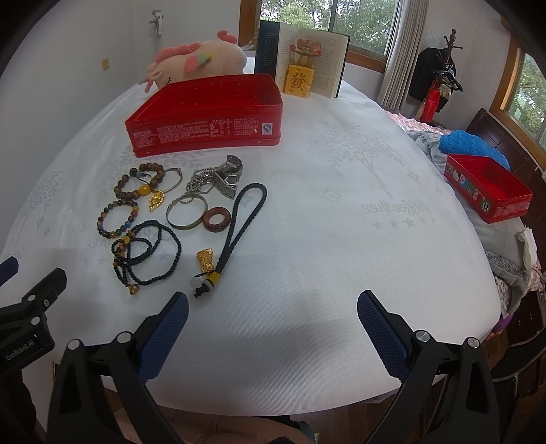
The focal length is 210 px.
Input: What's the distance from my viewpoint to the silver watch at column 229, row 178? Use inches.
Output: 9.6
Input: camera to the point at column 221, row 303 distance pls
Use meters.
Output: 0.165
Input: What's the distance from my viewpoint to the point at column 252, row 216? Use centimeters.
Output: 21.8
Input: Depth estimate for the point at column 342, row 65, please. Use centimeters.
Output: 42.0
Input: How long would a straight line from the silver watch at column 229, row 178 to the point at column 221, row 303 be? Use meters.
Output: 0.148
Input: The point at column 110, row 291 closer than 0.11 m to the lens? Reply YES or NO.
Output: NO
